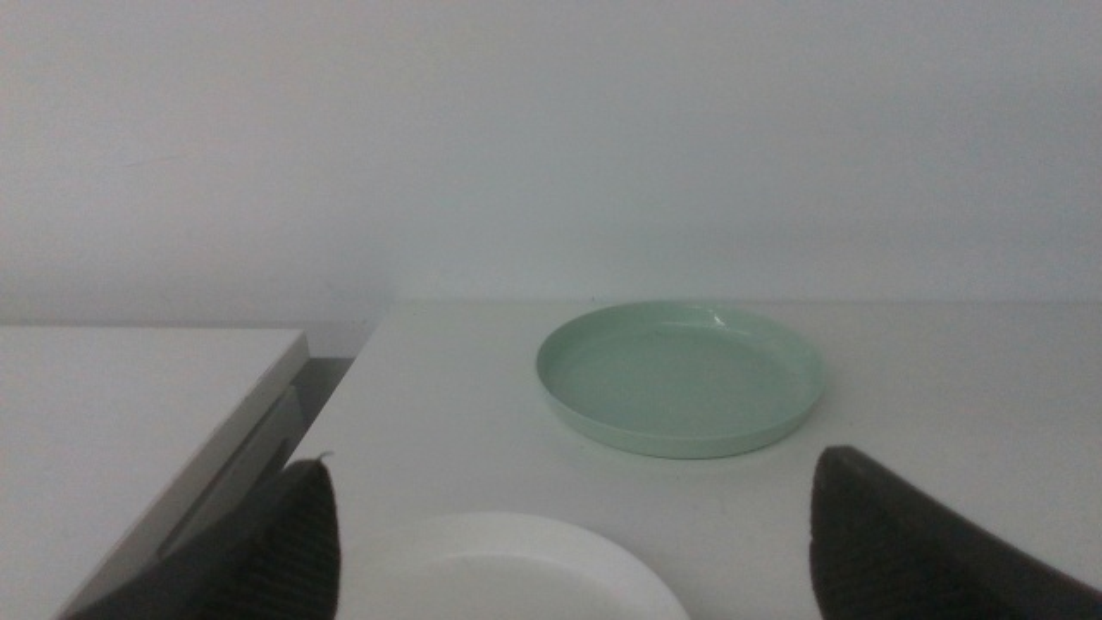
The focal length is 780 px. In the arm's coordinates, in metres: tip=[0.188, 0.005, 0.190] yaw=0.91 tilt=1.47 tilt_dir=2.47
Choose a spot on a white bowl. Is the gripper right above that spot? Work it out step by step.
White bowl: pixel (515, 569)
Where the gripper would land: below the image
Error right in the image ~ -0.020 m
Error up in the image ~ 0.189 m
Image right, in the arm's axes = (cos(yaw), sin(yaw)) = (cos(0.91), sin(0.91)) = (0.614, 0.790)
Image up, in the arm's axes = (-sin(yaw), cos(yaw)) = (-0.790, 0.614)
Move = error right * image right + error up * image up = -0.020 * (0.614, 0.790) + 0.189 * (-0.790, 0.614) = (-0.162, 0.100) m
Target = tip + move = (0.188, 0.005) + (-0.162, 0.100) = (0.026, 0.105) m
Length of the move = sqrt((-0.162)**2 + 0.100**2) = 0.190 m
Lined up (within 0.02 m)? 0.190 >= 0.02, so no
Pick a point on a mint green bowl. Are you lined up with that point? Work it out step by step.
Mint green bowl: pixel (679, 374)
Where the gripper would land: below the image
Error right in the image ~ 0.090 m
Error up in the image ~ 0.379 m
Image right, in the arm's axes = (cos(yaw), sin(yaw)) = (cos(0.91), sin(0.91)) = (0.614, 0.790)
Image up, in the arm's axes = (-sin(yaw), cos(yaw)) = (-0.790, 0.614)
Move = error right * image right + error up * image up = 0.090 * (0.614, 0.790) + 0.379 * (-0.790, 0.614) = (-0.244, 0.304) m
Target = tip + move = (0.188, 0.005) + (-0.244, 0.304) = (-0.056, 0.309) m
Length of the move = sqrt((-0.244)**2 + 0.304**2) = 0.390 m
Lined up (within 0.02 m)? 0.390 >= 0.02, so no
